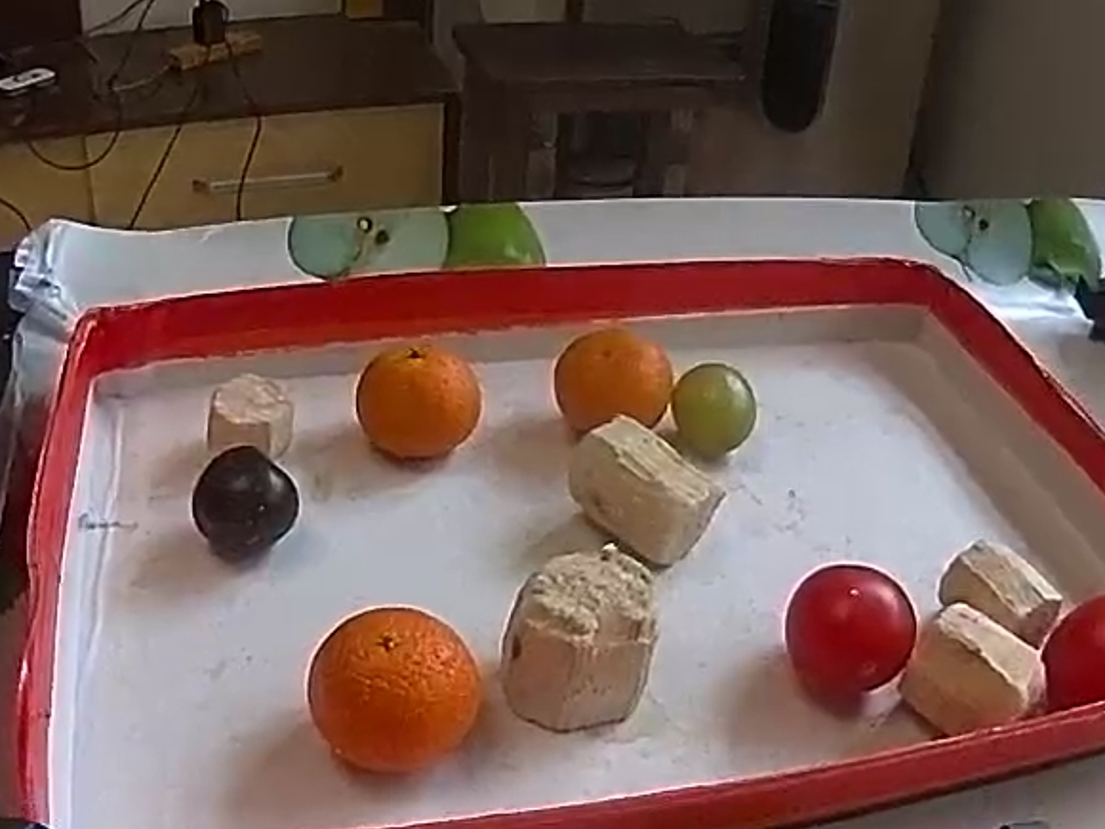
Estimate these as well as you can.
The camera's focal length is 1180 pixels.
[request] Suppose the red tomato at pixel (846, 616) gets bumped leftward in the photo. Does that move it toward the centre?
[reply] Yes
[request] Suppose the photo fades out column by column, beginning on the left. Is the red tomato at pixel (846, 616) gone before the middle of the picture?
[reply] No
